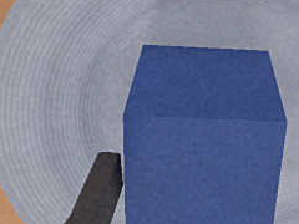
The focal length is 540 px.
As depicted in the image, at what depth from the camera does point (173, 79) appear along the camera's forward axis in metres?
0.141

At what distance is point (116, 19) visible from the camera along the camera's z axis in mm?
154

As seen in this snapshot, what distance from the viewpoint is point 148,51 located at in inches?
6.17

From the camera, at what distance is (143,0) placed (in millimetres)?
150

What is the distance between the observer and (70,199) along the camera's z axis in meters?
0.181
